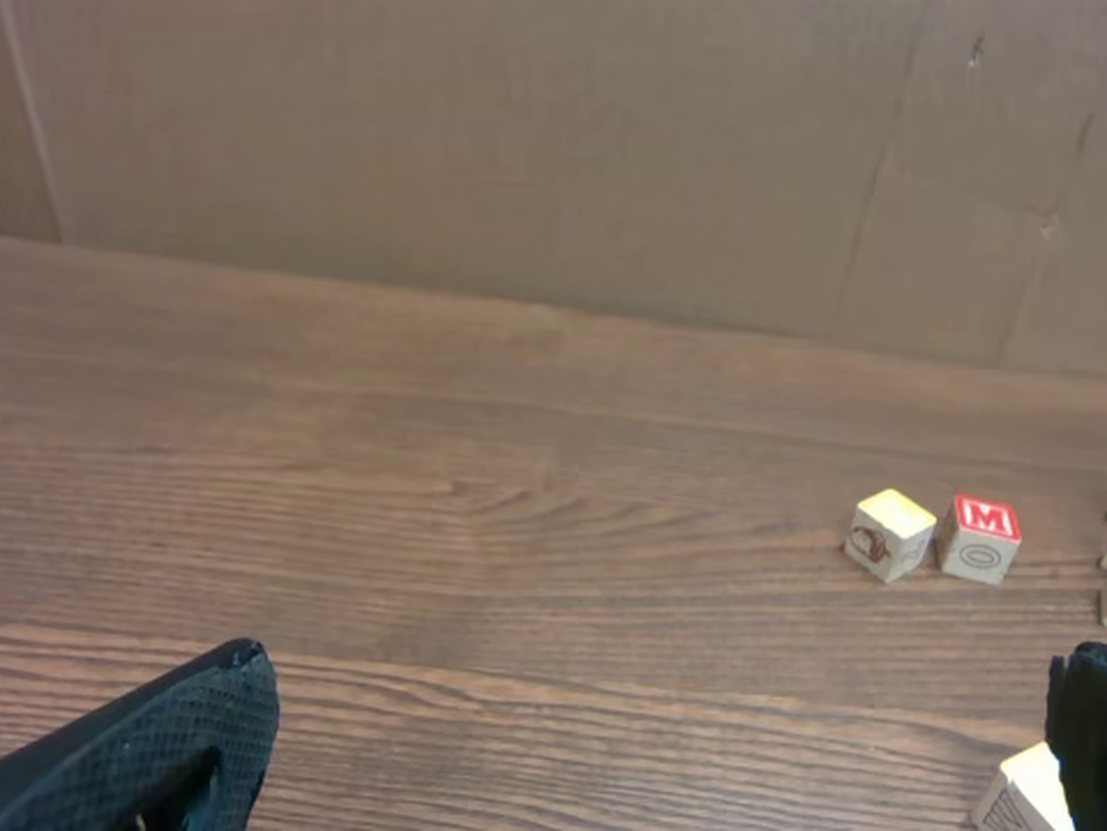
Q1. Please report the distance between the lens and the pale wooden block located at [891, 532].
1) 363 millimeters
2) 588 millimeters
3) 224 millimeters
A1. 1)

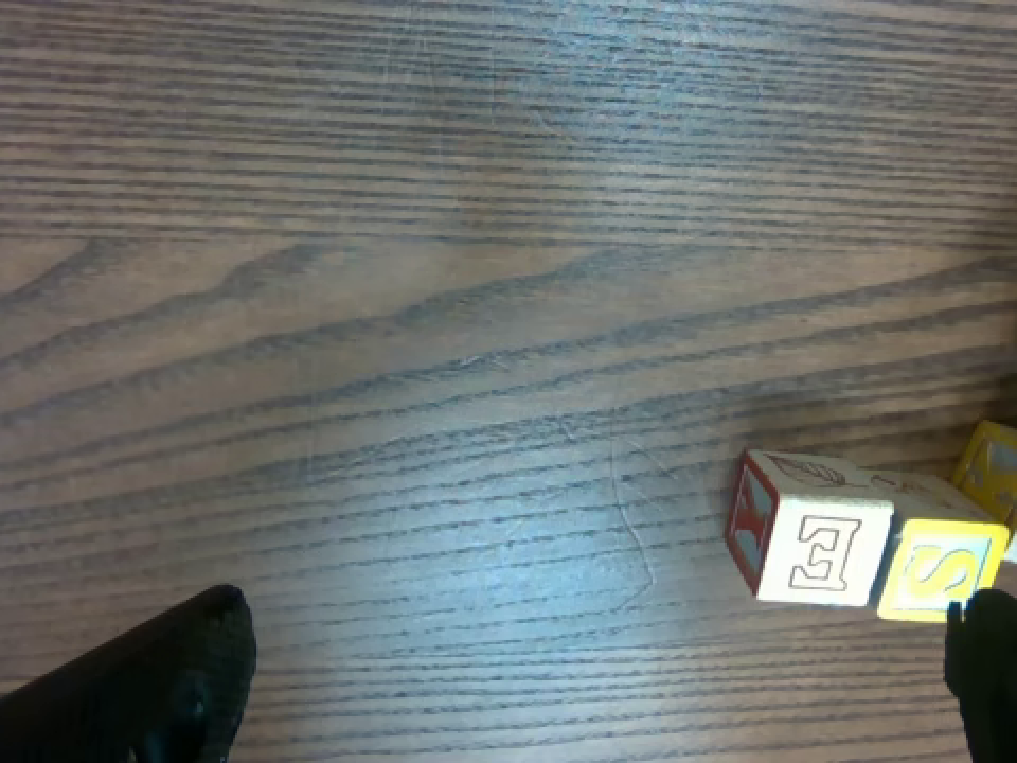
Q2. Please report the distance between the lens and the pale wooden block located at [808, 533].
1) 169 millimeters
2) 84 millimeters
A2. 1)

